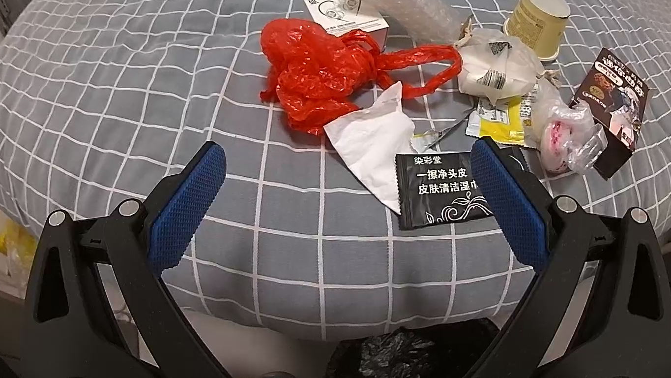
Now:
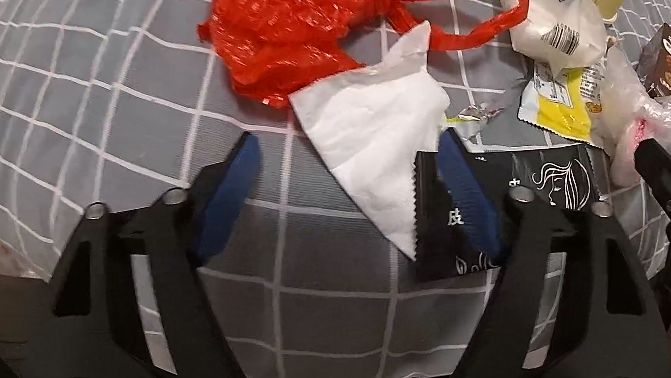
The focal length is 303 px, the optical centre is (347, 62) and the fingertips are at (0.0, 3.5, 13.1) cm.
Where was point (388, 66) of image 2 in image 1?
[375, 108]
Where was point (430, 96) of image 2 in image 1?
[402, 123]
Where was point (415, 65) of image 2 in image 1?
[392, 106]
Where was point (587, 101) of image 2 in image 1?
[524, 119]
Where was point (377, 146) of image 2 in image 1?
[373, 152]
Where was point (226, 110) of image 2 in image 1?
[284, 140]
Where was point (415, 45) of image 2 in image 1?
[391, 95]
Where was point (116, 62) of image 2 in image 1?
[202, 115]
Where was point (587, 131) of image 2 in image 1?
[522, 138]
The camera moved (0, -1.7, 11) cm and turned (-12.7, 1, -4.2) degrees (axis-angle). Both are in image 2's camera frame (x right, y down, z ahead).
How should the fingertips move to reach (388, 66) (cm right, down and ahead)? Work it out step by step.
Match in image 1: (375, 108)
Lens distortion: too large to triangulate
Estimated depth ≈ 13.8 cm
Right of the camera = (x - centre x) · depth / focal length = (388 - 347) · 13.8 / 303 = 1.9 cm
Down from the camera = (y - centre y) · depth / focal length = (66 - 62) · 13.8 / 303 = 0.2 cm
Offset = (right, down, depth) - fingertips = (1.9, 0.2, 13.8) - (0.0, 3.5, 13.1) = (1.9, -3.3, 0.7) cm
Between the fingers? no
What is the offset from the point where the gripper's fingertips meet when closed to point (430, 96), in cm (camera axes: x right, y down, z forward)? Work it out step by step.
Match in image 1: (402, 123)
Lens distortion: small
Without the rotation = (402, 123) rotated by (12.7, -1, 4.2) degrees = (393, 59)
Parallax in x = 393 - 430 = -37 px
Pixels from centre = 393 - 347 = 46 px
Depth = (focal length · move right - pixels from centre · move ahead) / parallax = (303 · 0 - 46 · 11) / (-37) = (0 - 506) / (-37) = -506 / (-37) = 13.7 cm
Right of the camera ≈ 3.9 cm
Down from the camera ≈ 1.6 cm
Offset = (right, down, depth) - fingertips = (3.9, 1.6, 13.7) - (0.0, 3.5, 13.1) = (3.9, -1.9, 0.6) cm
Between the fingers? maybe
